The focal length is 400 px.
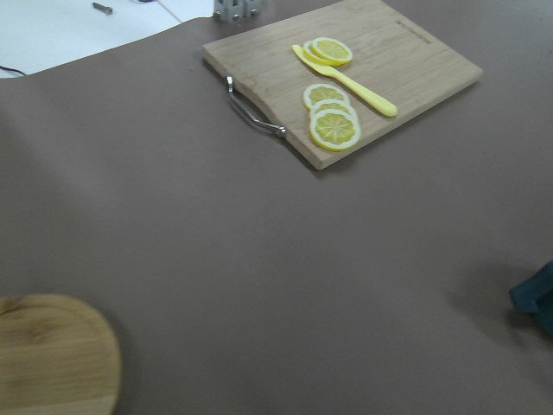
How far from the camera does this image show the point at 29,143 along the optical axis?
413mm

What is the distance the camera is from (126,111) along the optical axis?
0.46 m

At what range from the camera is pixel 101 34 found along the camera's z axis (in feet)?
2.32

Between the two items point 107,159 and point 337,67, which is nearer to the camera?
point 107,159

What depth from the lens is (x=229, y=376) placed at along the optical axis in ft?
1.01

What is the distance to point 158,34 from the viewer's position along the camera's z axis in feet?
1.81

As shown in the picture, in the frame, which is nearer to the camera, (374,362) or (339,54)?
(374,362)

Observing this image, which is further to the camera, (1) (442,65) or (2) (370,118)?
(1) (442,65)

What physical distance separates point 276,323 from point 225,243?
3.48 inches

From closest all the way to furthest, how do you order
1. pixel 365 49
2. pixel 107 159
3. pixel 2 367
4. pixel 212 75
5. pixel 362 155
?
pixel 2 367 < pixel 107 159 < pixel 362 155 < pixel 212 75 < pixel 365 49

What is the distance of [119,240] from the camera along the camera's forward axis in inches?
14.29

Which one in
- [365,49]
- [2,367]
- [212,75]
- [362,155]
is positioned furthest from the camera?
[365,49]

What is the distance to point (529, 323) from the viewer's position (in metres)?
0.37

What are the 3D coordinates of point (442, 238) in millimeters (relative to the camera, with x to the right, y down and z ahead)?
(170, 29, 413)

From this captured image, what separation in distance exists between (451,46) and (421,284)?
17.53 inches

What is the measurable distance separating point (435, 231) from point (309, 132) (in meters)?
0.17

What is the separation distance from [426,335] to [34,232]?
1.170 ft

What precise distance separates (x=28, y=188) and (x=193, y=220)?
0.526 ft

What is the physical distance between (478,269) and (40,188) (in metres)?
0.43

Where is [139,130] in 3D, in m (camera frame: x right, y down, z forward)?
(-0.152, -0.088, 0.445)

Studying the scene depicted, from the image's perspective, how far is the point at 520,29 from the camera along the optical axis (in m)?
0.70

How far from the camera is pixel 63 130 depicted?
429 millimetres

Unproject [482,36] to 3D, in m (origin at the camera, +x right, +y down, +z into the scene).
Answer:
(0.345, -0.290, 0.671)
